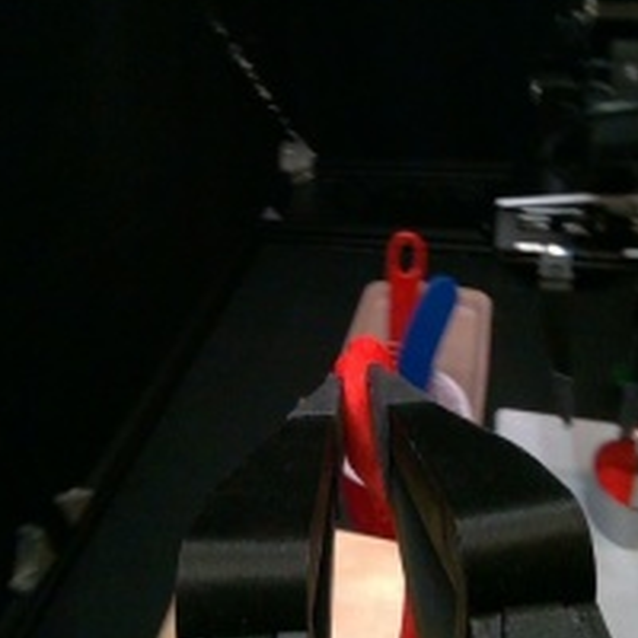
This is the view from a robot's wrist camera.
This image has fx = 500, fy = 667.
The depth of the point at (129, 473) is 50.2 centimetres.
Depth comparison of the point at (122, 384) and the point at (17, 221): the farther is the point at (122, 384).
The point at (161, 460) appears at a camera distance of 50.5 centimetres.
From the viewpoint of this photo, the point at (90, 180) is 48.7 centimetres away.
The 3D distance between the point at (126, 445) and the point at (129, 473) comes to 2.2 centimetres.
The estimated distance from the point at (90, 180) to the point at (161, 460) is 21.5 centimetres.
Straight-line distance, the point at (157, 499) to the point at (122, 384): 11.1 centimetres.
